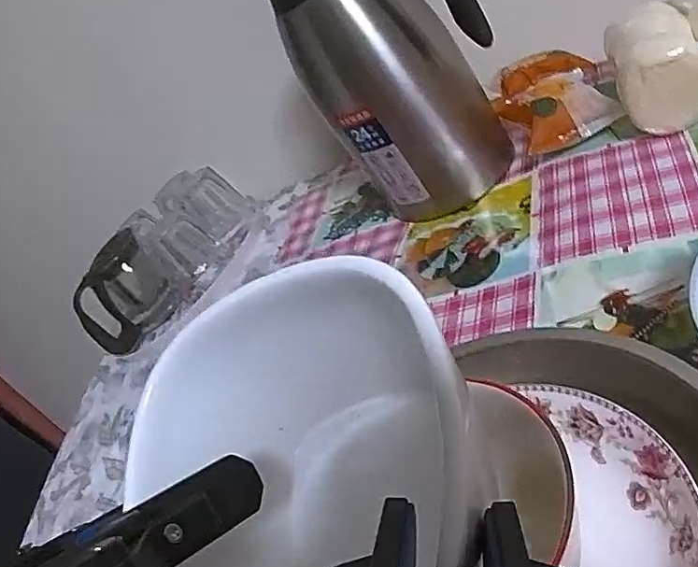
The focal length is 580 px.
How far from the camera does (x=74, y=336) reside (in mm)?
1161

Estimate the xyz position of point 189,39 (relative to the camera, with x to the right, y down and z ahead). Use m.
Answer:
(-0.204, -0.303, 0.649)

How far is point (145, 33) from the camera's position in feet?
2.143

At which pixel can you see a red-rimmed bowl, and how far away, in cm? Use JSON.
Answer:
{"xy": [521, 446], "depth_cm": 17.0}

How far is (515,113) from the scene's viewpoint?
1.532ft

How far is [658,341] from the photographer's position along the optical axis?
268 mm

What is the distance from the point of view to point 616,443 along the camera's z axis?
198mm

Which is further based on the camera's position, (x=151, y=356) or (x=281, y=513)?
(x=151, y=356)

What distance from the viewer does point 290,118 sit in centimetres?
69.7

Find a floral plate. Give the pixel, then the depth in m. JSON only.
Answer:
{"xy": [652, 502], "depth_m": 0.177}

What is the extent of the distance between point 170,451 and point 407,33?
0.353 m

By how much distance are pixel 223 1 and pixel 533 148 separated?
41.0 centimetres

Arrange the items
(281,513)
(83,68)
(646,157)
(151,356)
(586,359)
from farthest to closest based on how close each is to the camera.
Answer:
(83,68), (151,356), (646,157), (586,359), (281,513)

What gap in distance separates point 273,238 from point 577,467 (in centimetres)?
50.1

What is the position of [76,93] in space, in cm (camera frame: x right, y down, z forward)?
(-40.0, -28.2, 73.7)

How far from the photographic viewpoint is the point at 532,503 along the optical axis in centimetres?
15.5

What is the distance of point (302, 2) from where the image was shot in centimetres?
39.7

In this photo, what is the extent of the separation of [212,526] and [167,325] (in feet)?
1.846

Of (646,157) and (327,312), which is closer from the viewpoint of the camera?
(327,312)
